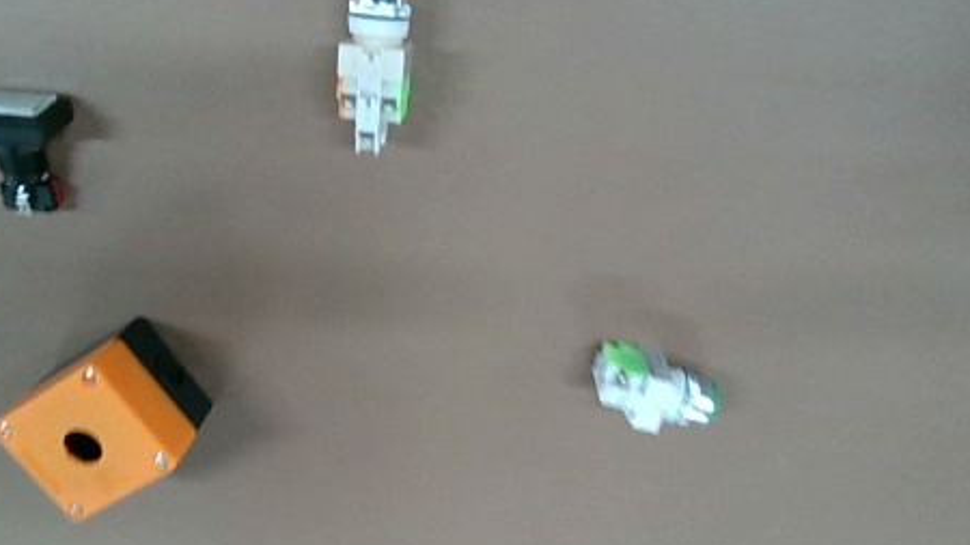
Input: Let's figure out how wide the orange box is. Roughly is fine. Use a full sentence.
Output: The width across the orange box works out to 10 cm.
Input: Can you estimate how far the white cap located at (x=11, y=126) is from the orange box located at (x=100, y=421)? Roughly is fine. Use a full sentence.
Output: The estimated distance from the white cap to the orange box is 15 cm.
